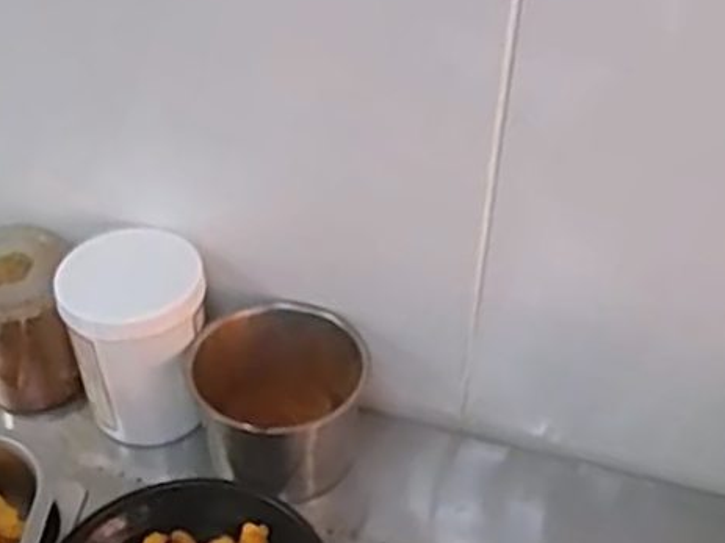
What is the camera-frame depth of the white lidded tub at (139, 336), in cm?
83.2
